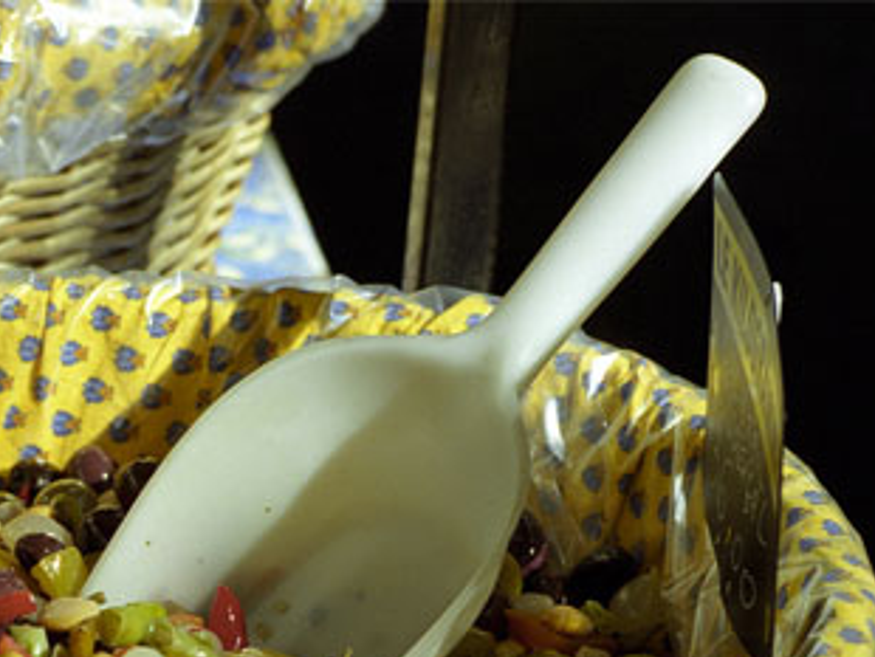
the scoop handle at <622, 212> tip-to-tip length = 4.7 inches
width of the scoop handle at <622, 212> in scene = 1.0 inches
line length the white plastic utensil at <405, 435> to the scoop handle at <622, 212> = 3.8 inches
